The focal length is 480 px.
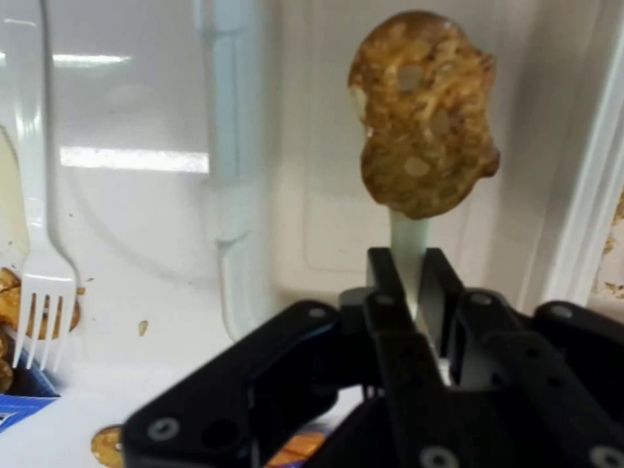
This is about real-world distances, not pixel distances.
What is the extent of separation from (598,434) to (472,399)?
0.024 meters

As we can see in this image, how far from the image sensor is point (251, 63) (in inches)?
7.44

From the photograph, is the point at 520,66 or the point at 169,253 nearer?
the point at 520,66

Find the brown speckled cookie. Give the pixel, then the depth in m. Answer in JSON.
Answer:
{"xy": [395, 116], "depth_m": 0.134}

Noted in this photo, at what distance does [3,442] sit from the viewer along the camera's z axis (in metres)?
0.301

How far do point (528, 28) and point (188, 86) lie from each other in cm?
14.0

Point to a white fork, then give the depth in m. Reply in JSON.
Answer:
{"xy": [48, 266], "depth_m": 0.242}

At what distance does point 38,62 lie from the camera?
203 millimetres

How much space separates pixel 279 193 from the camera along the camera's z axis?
0.224 meters

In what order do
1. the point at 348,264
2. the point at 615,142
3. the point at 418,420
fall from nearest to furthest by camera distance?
the point at 418,420 < the point at 615,142 < the point at 348,264

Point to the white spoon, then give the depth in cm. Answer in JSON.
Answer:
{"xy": [409, 234], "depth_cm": 15.5}

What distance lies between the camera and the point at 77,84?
207mm

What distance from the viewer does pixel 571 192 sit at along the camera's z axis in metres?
0.184

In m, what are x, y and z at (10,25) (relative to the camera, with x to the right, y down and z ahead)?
(-0.124, -0.086, 0.198)

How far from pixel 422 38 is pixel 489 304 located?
0.240 feet

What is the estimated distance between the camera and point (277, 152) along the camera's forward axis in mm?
215

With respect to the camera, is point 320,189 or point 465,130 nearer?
point 465,130

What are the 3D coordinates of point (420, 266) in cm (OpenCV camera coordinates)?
(3.7, 1.1, 16.4)

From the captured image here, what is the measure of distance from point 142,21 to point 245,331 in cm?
14.0

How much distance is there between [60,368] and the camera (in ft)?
0.899
